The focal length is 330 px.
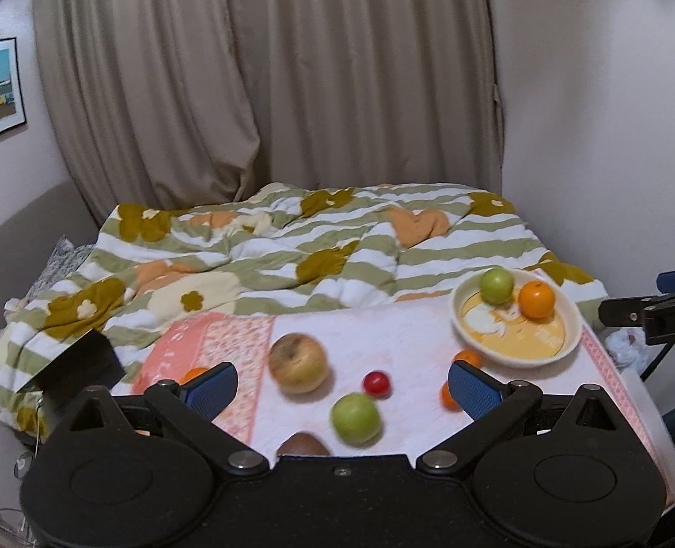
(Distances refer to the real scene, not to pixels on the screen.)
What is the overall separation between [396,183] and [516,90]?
2.391 feet

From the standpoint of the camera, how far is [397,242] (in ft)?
3.164

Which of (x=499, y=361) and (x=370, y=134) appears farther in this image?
(x=370, y=134)

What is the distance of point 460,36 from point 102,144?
5.657 feet

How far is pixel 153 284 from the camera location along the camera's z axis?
0.903m

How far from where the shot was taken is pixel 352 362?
41.4cm

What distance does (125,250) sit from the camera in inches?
40.88

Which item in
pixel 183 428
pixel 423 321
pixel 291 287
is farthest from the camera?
pixel 291 287

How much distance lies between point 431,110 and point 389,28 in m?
0.429

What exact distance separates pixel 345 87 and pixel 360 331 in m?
1.217

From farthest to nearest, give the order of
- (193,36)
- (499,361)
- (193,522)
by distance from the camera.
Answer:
(193,36)
(499,361)
(193,522)

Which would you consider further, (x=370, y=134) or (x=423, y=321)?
(x=370, y=134)

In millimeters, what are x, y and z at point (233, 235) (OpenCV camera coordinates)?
(-353, -132, 1085)

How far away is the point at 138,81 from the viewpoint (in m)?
1.080

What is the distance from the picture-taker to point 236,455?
0.062 meters

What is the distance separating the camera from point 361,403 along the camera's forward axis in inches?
12.25

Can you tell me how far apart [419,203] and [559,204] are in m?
0.538

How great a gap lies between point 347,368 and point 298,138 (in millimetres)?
1245

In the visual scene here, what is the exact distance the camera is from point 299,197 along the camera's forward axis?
4.383 feet

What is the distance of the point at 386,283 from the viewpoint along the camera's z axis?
0.828m

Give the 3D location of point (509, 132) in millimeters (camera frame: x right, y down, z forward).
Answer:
(733, -621, 1191)

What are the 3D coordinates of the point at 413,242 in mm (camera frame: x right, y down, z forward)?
(232, -99, 991)

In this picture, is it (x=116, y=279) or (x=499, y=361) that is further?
(x=116, y=279)
